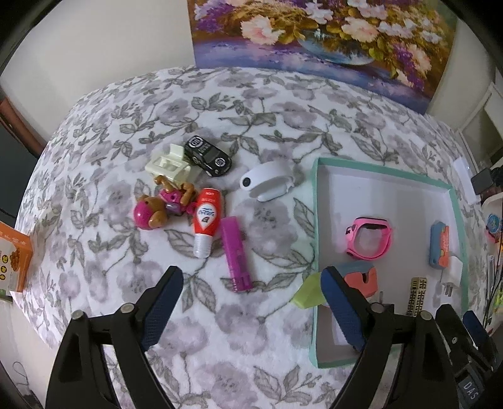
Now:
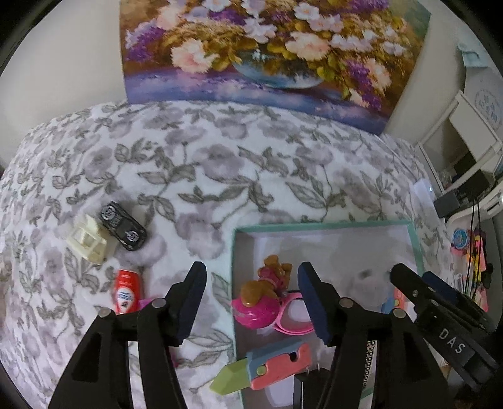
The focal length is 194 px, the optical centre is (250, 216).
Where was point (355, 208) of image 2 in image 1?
[406, 166]
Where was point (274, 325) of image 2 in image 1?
[347, 248]
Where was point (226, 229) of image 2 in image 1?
[305, 164]
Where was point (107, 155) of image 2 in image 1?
[183, 105]
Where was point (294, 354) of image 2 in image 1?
[365, 275]
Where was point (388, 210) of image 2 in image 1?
[432, 175]
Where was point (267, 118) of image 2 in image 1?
[328, 87]
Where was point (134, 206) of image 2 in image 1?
[218, 142]
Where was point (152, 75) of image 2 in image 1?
[222, 44]
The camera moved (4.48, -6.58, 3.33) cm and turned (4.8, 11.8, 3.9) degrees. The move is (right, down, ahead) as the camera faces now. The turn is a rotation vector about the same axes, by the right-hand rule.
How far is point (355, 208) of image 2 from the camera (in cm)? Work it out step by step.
Same point in image 1: (406, 166)
Lens distortion: too large to triangulate
Depth ≈ 26.5 cm
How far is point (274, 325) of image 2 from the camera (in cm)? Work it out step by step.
Same point in image 1: (347, 248)
Lens distortion: too large to triangulate
Depth ≈ 17.6 cm
